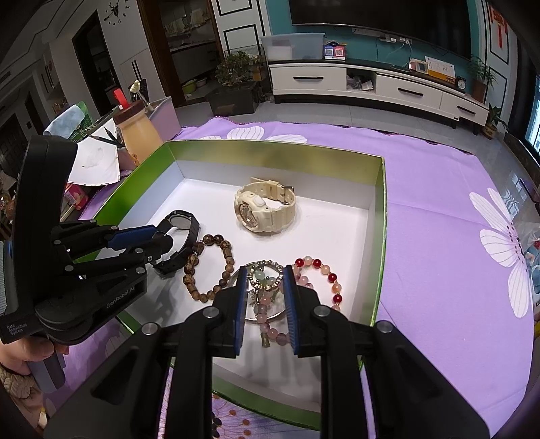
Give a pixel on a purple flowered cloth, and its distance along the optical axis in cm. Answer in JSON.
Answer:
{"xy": [439, 220], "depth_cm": 19.1}

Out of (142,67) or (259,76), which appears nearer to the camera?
(259,76)

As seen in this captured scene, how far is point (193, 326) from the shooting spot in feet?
0.22

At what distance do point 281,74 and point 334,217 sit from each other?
1609 millimetres

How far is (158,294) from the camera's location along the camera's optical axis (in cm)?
18.8

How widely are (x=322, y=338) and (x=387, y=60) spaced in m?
2.08

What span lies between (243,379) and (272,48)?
71.01 inches

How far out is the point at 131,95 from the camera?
29.1cm

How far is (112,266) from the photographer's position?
0.361 ft

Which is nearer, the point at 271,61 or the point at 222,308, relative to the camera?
the point at 222,308

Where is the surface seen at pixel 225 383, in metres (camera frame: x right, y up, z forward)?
(-0.025, -0.099, 0.095)

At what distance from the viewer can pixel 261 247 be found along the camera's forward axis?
0.21m

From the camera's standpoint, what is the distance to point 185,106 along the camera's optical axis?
214.1cm

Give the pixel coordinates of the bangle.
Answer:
(270, 316)

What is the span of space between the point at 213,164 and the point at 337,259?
18.9 cm

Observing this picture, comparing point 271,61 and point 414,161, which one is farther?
point 271,61

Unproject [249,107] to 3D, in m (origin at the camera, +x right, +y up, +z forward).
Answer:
(-0.138, 0.909, 1.509)

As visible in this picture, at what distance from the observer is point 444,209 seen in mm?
199

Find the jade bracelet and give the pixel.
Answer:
[260,275]

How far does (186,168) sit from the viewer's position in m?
0.29
